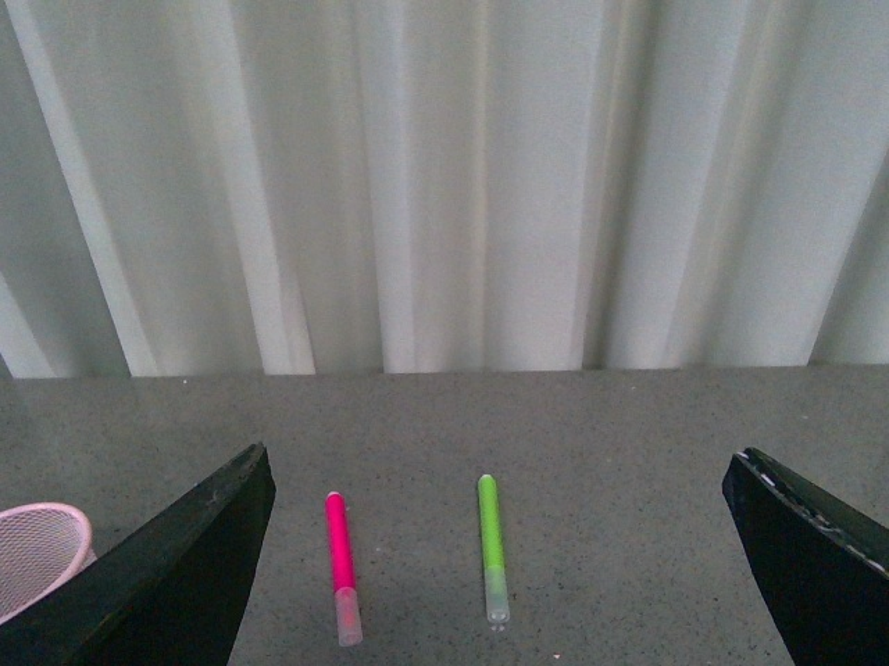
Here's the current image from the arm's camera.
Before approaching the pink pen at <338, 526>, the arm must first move 9.3 cm to the left and 27.5 cm down.
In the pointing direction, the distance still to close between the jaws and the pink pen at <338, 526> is 22.6 cm.
